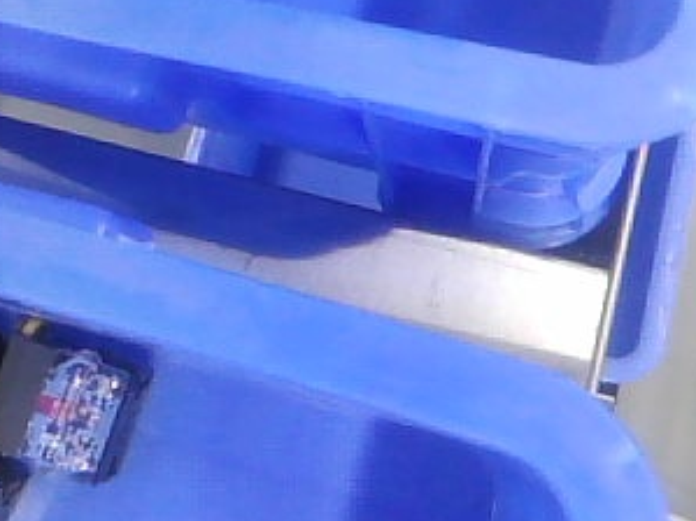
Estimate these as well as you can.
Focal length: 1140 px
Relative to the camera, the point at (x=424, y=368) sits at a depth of 20.3 cm.
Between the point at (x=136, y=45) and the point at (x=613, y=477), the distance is 11.5 cm.
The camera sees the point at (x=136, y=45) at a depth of 21.6 cm.
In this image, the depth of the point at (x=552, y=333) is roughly 33.3 cm.
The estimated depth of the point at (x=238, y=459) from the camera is 36.1 cm.
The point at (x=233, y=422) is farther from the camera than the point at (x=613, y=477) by 16.4 cm.
